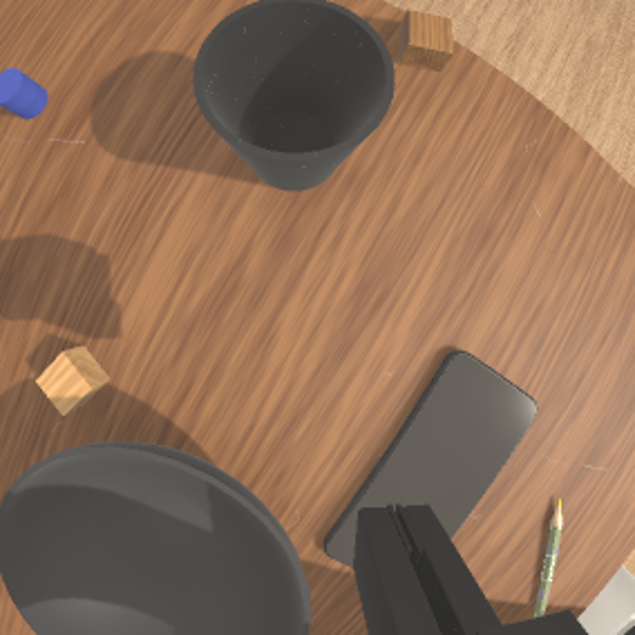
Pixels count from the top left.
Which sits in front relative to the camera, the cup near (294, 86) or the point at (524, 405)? cup near (294, 86)
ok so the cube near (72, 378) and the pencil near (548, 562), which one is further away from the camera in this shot pencil
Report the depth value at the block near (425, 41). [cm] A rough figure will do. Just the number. 20
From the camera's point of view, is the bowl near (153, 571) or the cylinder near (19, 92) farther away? bowl
